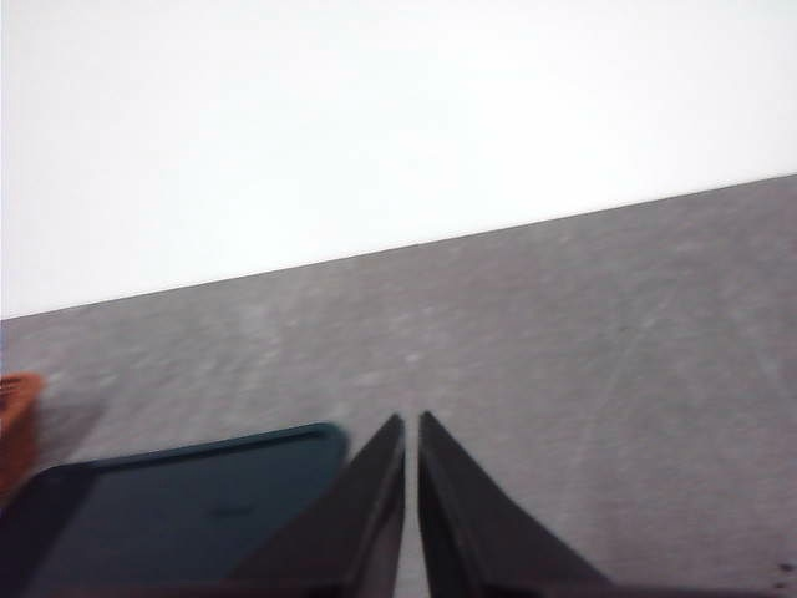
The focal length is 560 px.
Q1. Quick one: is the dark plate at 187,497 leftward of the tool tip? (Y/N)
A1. Y

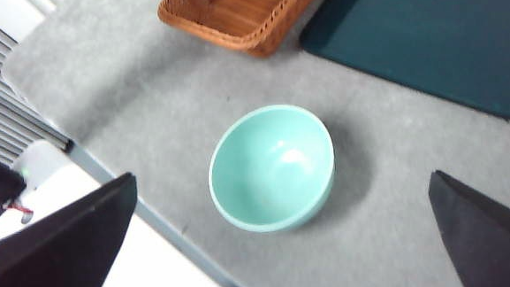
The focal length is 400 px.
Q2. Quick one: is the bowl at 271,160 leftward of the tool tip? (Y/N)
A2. Y

